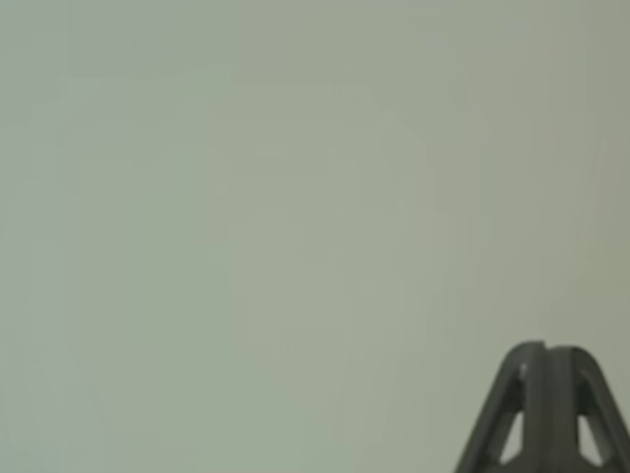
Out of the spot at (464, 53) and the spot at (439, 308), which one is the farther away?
the spot at (439, 308)
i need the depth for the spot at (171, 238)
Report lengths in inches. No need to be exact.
about 27 in
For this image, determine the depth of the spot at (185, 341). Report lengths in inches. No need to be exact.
about 28 in
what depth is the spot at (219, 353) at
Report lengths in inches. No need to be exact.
about 29 in
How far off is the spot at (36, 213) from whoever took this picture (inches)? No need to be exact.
about 27 in
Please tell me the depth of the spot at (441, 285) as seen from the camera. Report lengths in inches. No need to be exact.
about 27 in
